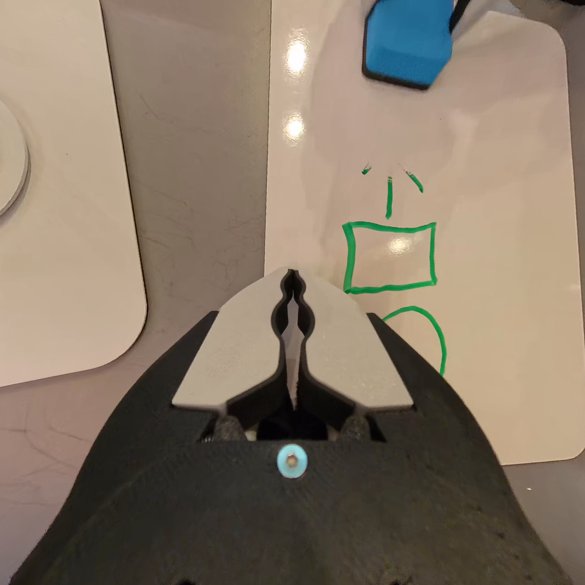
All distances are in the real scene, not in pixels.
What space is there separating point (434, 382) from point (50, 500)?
0.18 metres

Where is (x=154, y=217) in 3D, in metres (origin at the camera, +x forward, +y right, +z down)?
(0.137, -0.077, -0.042)

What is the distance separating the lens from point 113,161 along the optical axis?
133mm

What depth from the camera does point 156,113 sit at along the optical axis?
0.14 metres

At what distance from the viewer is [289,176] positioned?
5.93 inches

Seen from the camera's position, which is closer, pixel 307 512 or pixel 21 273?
pixel 307 512

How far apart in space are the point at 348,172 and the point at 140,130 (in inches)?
4.88

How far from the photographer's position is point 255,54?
0.15m

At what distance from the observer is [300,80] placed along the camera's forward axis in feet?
0.51

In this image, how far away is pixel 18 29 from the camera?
12.9 cm

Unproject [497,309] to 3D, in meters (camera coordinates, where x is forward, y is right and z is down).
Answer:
(0.167, 0.139, 0.011)

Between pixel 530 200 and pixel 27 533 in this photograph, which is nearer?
pixel 27 533

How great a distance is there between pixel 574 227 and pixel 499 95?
0.11 m

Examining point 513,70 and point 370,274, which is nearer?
point 370,274

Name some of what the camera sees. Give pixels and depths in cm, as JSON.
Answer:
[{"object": "green rectangle", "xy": [391, 256], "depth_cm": 15.7}]

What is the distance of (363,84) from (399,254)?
0.378 feet

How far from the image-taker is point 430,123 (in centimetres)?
16.8

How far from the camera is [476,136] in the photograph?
0.17m
